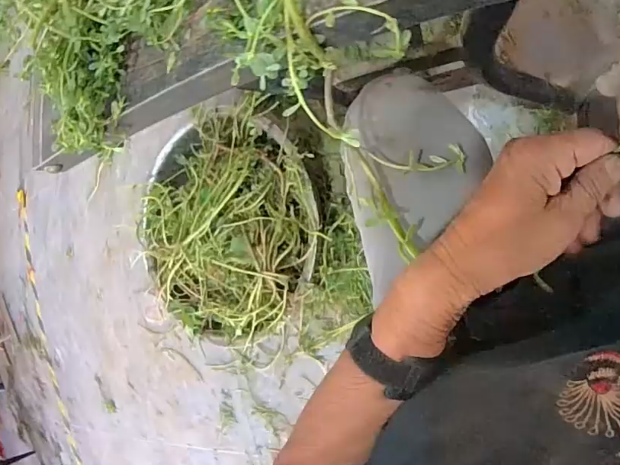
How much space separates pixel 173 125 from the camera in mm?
1410

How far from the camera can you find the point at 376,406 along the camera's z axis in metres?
0.274

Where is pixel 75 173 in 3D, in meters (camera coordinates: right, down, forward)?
(-0.916, -0.213, 1.644)

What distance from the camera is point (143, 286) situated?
1.466m

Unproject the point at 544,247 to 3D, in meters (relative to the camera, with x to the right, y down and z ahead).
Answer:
(0.120, 0.008, 0.221)

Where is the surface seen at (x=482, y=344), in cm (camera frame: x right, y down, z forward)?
(10.7, 7.2, 27.6)

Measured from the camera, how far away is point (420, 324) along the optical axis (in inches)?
9.93

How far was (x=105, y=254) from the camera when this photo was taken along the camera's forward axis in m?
1.591

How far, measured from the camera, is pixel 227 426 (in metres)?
1.303

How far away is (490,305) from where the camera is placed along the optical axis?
309 mm

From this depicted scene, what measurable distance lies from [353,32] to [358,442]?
270 mm

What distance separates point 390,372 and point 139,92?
30.4cm

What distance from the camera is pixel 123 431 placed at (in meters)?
1.612

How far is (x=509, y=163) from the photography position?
22.5cm
